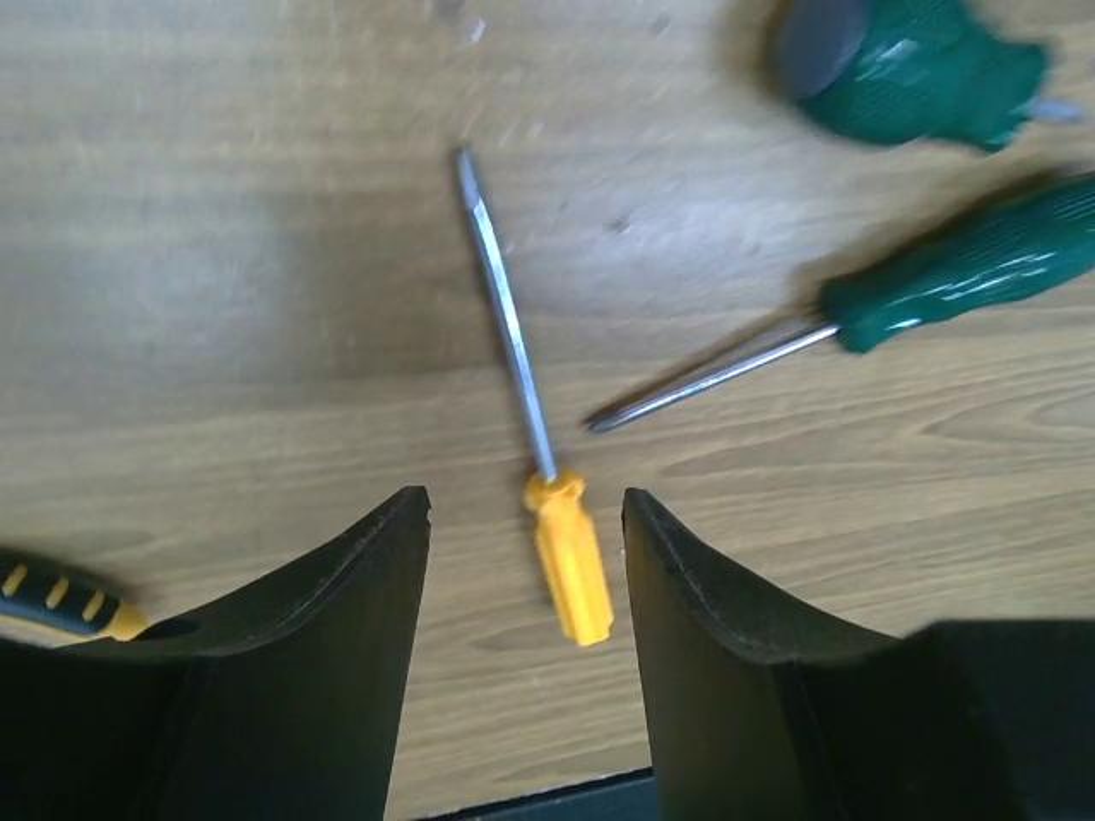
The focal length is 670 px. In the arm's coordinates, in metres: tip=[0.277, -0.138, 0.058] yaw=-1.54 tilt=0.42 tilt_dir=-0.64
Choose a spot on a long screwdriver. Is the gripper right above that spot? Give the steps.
Long screwdriver: pixel (568, 548)
Going straight down, the gripper lands at: (487, 409)
Error right in the image ≈ 0.020 m
Error up in the image ≈ -0.042 m
Image right, in the arm's axes = (cos(yaw), sin(yaw)) = (cos(-1.54), sin(-1.54)) = (0.031, -1.000)
Image up, in the arm's axes = (-sin(yaw), cos(yaw)) = (1.000, 0.031)
Move = error right × image right + error up × image up = 0.020 × (0.031, -1.000) + (-0.042) × (1.000, 0.031) = (-0.041, -0.021) m
Goal = tip + move = (0.277, -0.138) + (-0.041, -0.021) = (0.236, -0.159) m
Length of the move = √((-0.041)² + (-0.021)²) = 0.046 m
Lined up (within 0.02 m)? 0.046 ≥ 0.02, so no
